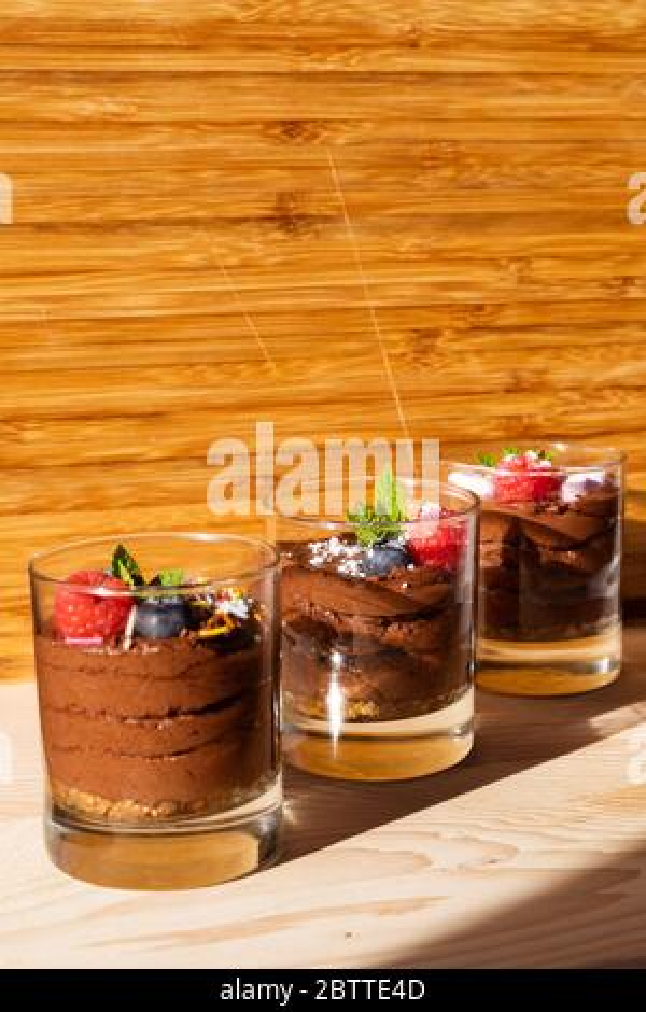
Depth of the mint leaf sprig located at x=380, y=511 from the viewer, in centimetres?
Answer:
Close to 77.8cm.
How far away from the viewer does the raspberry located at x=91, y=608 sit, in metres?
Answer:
Roughly 0.666m from the viewpoint.
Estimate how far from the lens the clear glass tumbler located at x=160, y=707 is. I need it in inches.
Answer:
Roughly 26.1in.
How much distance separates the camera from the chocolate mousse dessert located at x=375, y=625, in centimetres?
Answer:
Approximately 73.4cm.
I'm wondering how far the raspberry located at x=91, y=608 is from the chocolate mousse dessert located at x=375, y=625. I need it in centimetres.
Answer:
Around 10.7cm, point to point.
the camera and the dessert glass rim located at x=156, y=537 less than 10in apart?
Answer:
Nope
